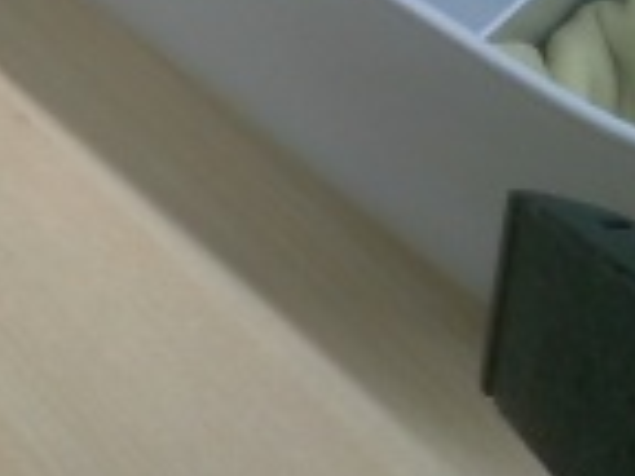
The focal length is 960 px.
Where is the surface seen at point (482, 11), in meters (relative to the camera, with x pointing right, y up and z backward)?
(0.039, 0.057, -0.252)

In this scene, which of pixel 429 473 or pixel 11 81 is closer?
pixel 429 473

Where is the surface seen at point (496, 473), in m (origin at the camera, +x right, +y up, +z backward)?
(0.033, -0.045, -0.202)

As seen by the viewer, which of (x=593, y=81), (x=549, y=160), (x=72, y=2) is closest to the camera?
(x=549, y=160)

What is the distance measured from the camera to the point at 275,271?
217 mm

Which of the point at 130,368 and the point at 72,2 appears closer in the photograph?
the point at 130,368

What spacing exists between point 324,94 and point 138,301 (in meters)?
0.06

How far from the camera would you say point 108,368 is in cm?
20.2

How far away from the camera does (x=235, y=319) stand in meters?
0.21

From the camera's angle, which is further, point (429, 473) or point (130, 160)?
point (130, 160)

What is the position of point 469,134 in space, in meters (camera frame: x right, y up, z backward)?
(0.024, 0.017, -0.166)

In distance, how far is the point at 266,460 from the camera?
0.20 m

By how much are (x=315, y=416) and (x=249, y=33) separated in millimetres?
79

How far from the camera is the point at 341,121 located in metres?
0.19

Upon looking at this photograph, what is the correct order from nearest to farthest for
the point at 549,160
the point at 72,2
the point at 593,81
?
1. the point at 549,160
2. the point at 593,81
3. the point at 72,2

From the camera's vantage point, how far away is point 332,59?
7.02 inches

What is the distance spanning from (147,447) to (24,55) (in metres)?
0.11

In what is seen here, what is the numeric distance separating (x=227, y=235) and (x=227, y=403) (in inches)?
1.54

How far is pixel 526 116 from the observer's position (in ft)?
0.50

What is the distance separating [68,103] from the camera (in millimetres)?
233

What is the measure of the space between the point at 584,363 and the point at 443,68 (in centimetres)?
7.3

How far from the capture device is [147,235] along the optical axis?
21.8cm

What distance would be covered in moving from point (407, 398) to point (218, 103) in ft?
0.27
